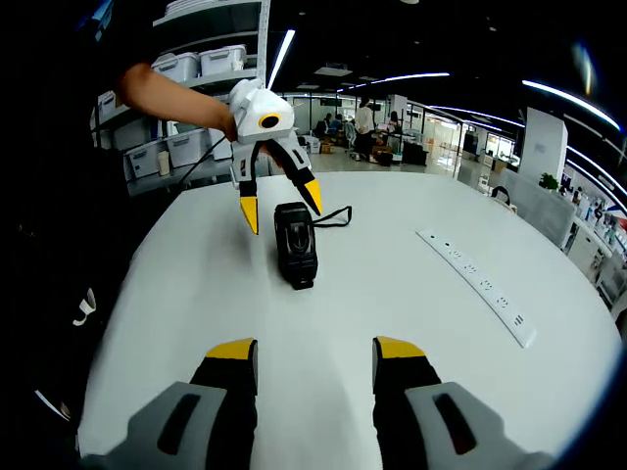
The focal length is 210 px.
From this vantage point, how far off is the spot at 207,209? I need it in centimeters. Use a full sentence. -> From where the picture was taken, the spot at 207,209 is about 45.9cm away.
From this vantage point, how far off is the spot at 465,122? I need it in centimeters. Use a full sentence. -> From where the picture was taken, the spot at 465,122 is about 441.2cm away.
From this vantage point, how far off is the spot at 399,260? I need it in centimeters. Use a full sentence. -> From where the picture was taken, the spot at 399,260 is about 29.8cm away.
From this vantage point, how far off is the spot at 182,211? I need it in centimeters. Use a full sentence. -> From where the picture was taken, the spot at 182,211 is about 45.7cm away.
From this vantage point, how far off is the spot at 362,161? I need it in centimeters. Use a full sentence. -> From where the picture was taken, the spot at 362,161 is about 427.9cm away.
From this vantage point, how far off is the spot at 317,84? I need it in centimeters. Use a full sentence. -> From where the picture was taken, the spot at 317,84 is about 486.6cm away.
